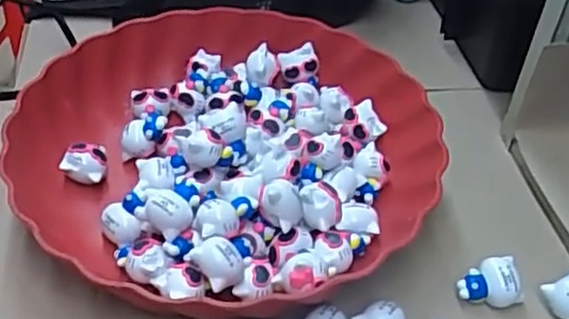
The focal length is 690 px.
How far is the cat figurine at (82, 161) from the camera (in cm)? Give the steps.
Edge pixels: (58, 164), (106, 164)
True size ≈ 2.8 cm
Size in pixels = 106 - 58 = 48 px
Depth = focal length · true size / size in pixels = 690 · 2.8 / 48 = 40.2 cm
